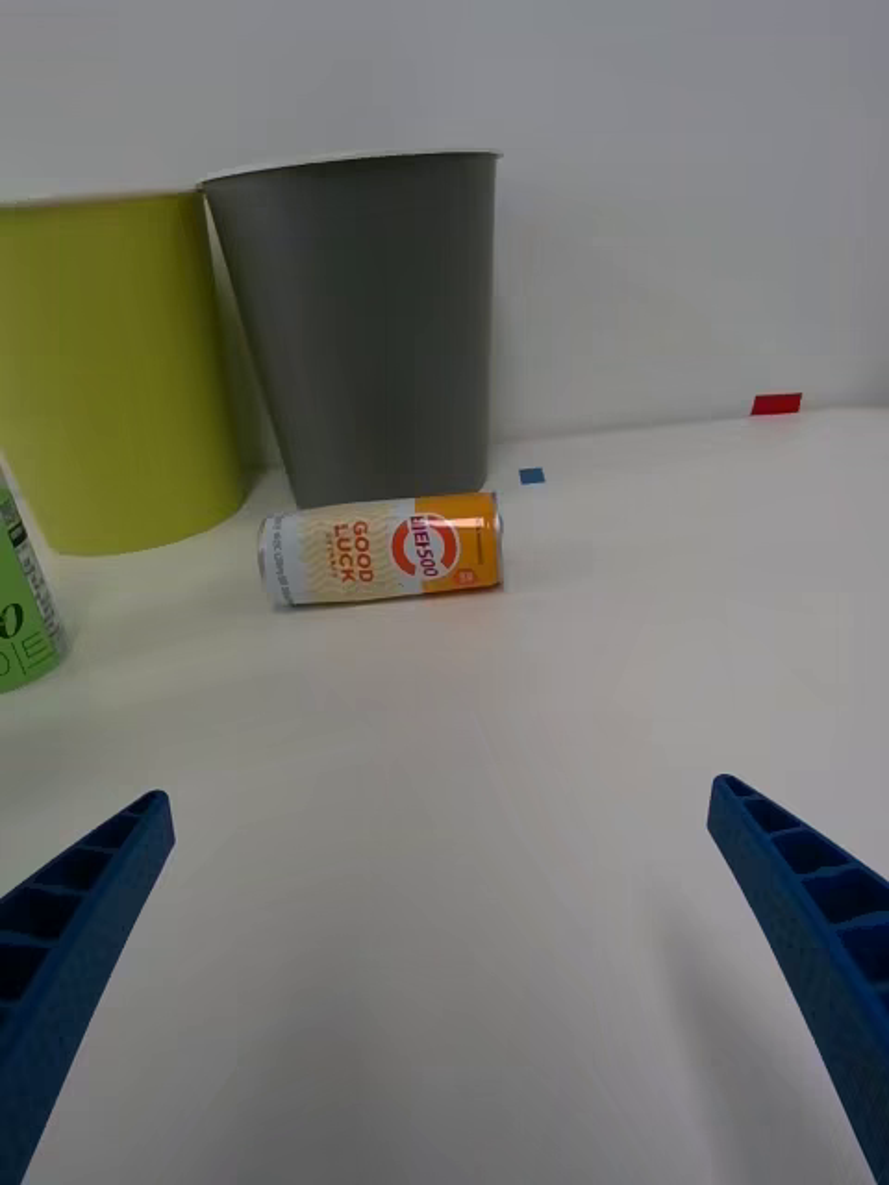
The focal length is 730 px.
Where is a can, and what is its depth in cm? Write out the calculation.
Pixel: (378, 548)
Opposite edges: (260, 563), (500, 540)
Apparent size = √((500 − 260)² + (563 − 540)²) = 241 px
True size ≈ 13.0 cm
Distance = focal length × true size / apparent size = 730 × 13.0 / 241 = 39.4 cm
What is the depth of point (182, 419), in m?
0.51
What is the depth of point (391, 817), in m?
0.26
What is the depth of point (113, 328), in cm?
45.9
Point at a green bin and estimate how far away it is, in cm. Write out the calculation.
Pixel: (110, 371)
Opposite edges: (83, 199), (135, 549)
Apparent size = √((135 − 83)² + (549 − 199)²) = 354 px
True size ≈ 22.7 cm
Distance = focal length × true size / apparent size = 730 × 22.7 / 354 = 46.8 cm
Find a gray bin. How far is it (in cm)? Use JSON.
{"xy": [360, 313], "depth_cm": 45.7}
